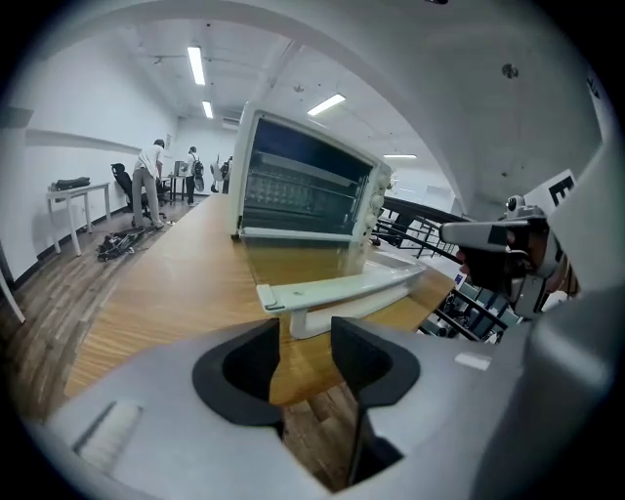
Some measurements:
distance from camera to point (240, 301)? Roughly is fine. 16 centimetres.
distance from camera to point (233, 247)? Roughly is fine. 27 centimetres.
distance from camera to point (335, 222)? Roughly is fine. 45 centimetres.
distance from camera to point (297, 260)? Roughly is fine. 28 centimetres.
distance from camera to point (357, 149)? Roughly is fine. 32 centimetres.
